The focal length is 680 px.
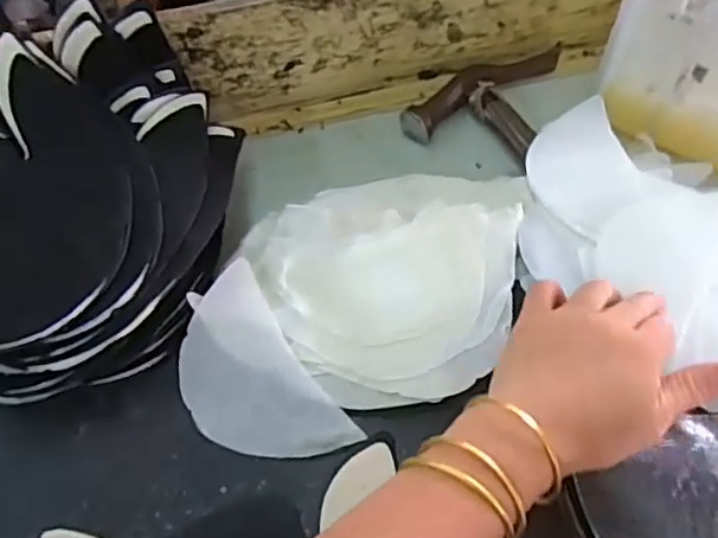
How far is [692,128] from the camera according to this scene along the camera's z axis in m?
0.49

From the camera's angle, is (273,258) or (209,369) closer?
(209,369)

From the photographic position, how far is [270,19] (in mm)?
494

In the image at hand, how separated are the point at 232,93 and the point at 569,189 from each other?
0.898 ft

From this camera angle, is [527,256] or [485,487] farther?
[527,256]

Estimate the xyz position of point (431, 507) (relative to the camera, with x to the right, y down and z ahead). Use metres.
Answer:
(0.030, 0.097, 0.278)

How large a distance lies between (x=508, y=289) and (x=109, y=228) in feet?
0.83

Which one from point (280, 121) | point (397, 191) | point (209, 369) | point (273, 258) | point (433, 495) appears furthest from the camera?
point (280, 121)

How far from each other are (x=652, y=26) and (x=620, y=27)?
2.2 cm

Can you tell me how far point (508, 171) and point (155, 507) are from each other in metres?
0.34

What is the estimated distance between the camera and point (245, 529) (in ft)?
1.25

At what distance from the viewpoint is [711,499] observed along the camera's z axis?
0.35 metres

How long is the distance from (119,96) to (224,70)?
8.4 centimetres

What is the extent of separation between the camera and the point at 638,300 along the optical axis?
392 millimetres

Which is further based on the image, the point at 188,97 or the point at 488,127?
the point at 488,127

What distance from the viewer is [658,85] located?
475mm

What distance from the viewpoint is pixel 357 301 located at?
1.437ft

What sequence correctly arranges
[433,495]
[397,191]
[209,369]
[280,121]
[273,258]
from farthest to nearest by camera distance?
[280,121] → [397,191] → [273,258] → [209,369] → [433,495]

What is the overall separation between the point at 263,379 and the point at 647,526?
0.22 meters

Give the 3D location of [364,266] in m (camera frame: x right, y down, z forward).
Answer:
(0.004, -0.002, 0.453)

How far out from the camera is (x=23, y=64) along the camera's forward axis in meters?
0.47

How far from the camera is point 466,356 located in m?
0.41

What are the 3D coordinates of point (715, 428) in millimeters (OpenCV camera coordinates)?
(194, 87, 372)
